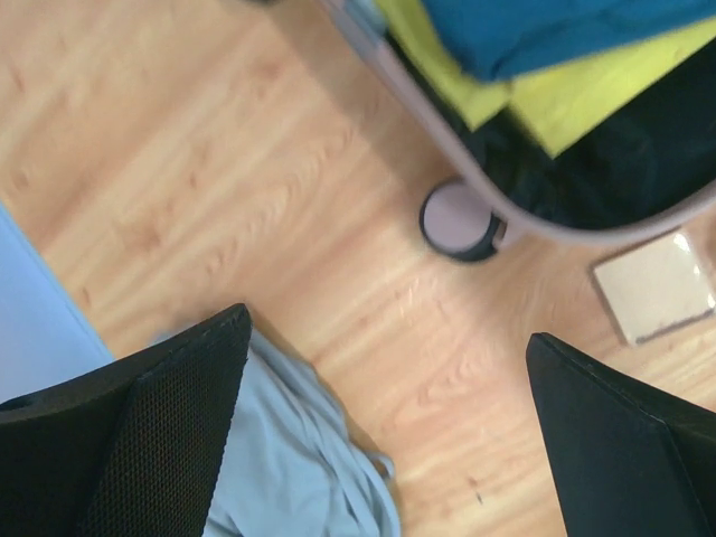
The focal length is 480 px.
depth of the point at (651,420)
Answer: It's 0.079 m away.
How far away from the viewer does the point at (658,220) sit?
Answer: 0.235 m or so.
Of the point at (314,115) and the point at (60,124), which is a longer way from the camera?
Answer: Looks like the point at (60,124).
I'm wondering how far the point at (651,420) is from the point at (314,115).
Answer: About 0.359 m, straight-line.
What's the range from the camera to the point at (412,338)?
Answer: It's roughly 0.395 m from the lens.
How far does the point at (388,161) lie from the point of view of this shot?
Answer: That's 0.383 m.
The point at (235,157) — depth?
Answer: The camera is 0.418 m from the point at (235,157).
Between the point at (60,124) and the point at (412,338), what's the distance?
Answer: It comes to 0.376 m.
